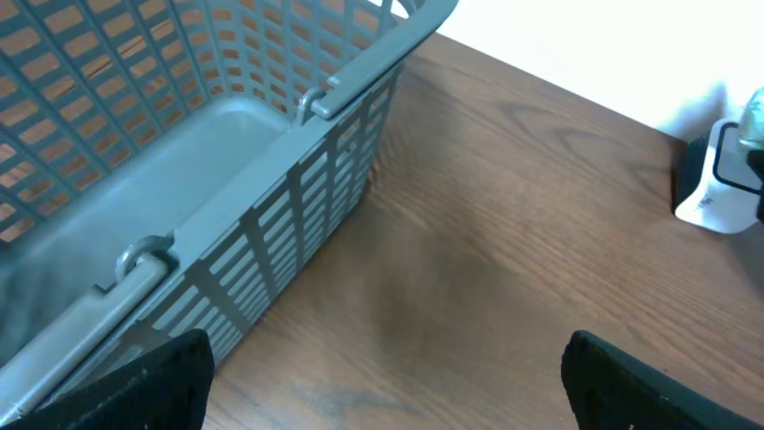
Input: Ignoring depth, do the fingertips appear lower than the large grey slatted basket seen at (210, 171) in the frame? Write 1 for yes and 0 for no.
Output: 1
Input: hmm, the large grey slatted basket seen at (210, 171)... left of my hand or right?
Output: Left
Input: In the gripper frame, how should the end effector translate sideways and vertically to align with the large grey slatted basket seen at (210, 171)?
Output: 20.7 centimetres to the left, then 8.2 centimetres down
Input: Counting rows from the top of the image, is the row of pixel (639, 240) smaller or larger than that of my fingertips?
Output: Smaller
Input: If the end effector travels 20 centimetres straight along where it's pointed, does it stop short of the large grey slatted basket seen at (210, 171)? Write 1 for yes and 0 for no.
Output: 1
